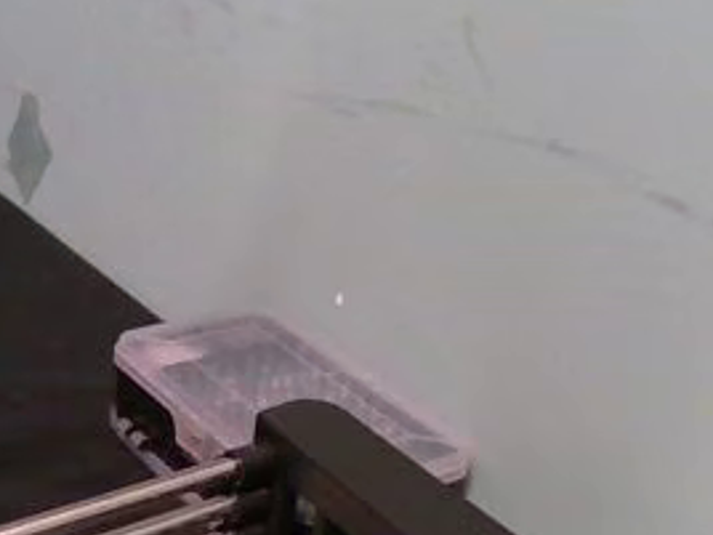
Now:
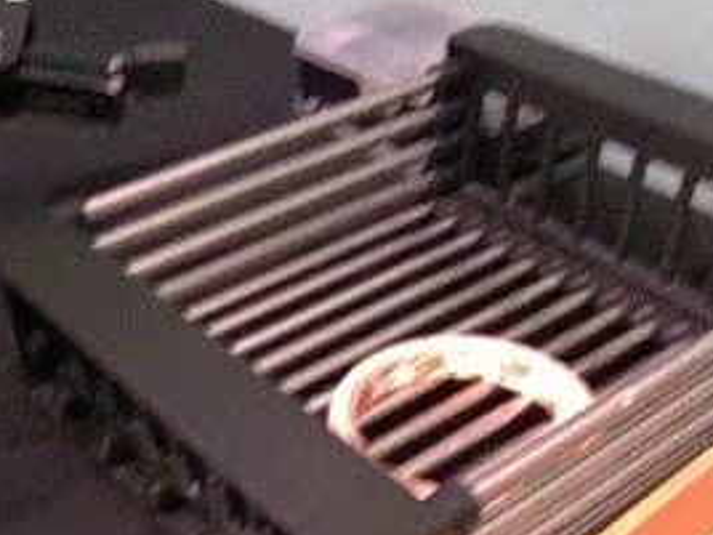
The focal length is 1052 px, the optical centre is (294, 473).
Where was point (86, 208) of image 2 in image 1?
out of view
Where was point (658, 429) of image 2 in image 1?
out of view
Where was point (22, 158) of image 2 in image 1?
out of view
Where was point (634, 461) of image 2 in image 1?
out of view
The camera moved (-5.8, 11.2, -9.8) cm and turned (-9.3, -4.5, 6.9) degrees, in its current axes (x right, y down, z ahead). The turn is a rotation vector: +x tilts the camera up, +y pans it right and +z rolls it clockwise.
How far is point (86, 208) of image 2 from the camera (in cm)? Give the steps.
Same point in image 1: out of view, so can't triangulate
Depth by eye ~ 38.3 cm
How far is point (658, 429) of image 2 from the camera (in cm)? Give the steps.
Same point in image 1: out of view, so can't triangulate
Depth by eye ~ 30.5 cm
